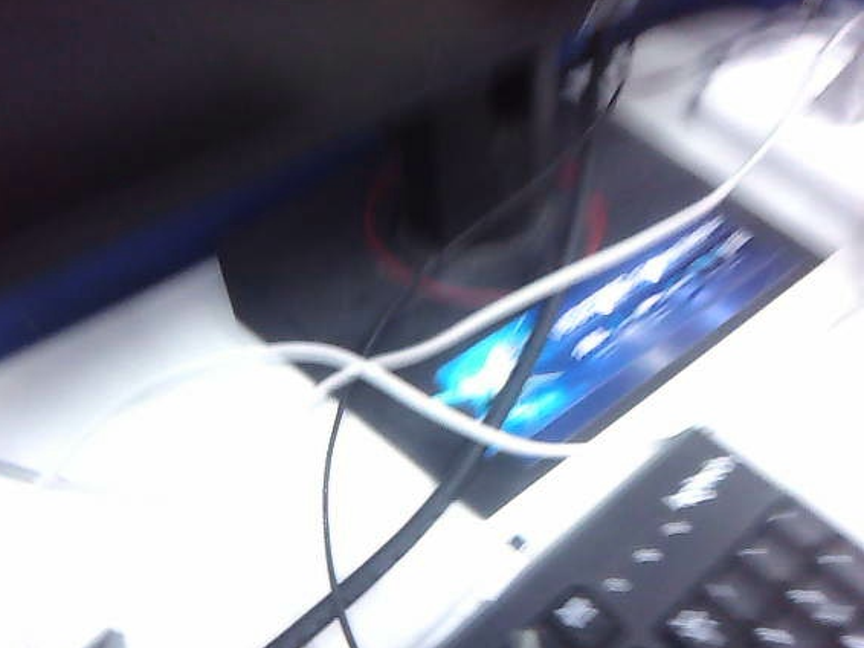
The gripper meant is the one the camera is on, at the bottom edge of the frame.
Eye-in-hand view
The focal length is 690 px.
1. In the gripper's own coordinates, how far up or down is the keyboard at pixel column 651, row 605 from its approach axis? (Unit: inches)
Shift 3.9 inches down.
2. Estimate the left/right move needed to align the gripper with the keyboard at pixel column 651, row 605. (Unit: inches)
Just about 3.7 inches to the right.
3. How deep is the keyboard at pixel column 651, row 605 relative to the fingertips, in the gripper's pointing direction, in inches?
Estimated 3.8 inches.
